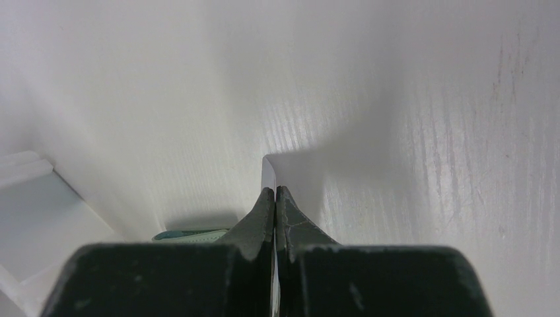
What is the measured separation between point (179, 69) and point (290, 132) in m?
0.080

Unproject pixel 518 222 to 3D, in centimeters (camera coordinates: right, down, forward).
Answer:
(11.6, 3.1, 13.7)

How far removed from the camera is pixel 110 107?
8.12 inches

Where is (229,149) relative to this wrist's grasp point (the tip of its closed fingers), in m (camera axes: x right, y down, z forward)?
(-0.030, -0.023, 0.032)

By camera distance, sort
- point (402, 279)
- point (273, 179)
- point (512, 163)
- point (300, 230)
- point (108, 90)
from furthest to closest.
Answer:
point (108, 90)
point (273, 179)
point (512, 163)
point (300, 230)
point (402, 279)

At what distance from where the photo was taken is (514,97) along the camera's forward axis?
0.123m

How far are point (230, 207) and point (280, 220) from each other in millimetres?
105

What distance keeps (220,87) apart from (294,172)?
0.068 meters

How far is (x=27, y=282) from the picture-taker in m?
0.185

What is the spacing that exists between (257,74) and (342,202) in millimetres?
88

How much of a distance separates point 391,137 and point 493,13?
0.213 feet

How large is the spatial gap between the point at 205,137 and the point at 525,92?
0.167 meters

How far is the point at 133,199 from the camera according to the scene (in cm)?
22.8

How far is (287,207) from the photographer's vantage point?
111mm

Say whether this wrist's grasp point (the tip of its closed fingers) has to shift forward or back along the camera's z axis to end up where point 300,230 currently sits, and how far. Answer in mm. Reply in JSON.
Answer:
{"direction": "back", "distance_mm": 62}

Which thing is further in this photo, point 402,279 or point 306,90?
point 306,90

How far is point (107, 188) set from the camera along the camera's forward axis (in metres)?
0.234

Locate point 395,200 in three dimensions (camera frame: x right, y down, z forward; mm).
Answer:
(63, 22, 155)

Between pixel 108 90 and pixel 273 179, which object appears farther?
pixel 108 90

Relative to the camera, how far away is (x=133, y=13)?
17.6cm

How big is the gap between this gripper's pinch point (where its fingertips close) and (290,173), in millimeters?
25

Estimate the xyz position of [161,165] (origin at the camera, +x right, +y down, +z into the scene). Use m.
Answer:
(-0.085, 0.004, 0.206)

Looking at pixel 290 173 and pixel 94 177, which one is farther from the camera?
pixel 94 177

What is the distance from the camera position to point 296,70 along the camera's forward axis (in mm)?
152

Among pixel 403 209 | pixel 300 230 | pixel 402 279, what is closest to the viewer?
pixel 402 279

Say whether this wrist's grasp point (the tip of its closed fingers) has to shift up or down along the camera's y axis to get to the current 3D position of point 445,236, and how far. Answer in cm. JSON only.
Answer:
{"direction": "down", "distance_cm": 2.4}

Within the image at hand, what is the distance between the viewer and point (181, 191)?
0.207 metres
